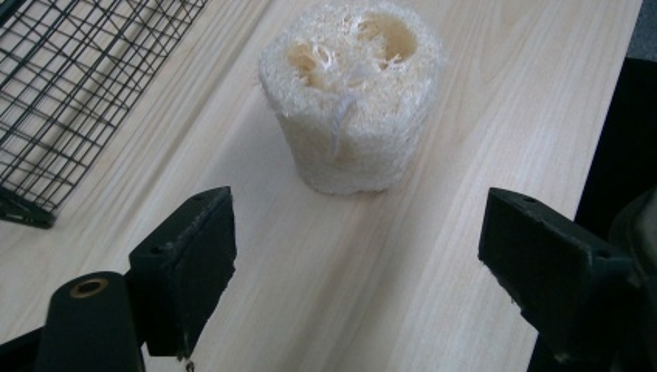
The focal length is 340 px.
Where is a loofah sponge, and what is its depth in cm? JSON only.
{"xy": [349, 65], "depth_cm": 11.0}
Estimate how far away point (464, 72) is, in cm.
19.6
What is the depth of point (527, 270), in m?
0.080
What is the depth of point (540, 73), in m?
0.194
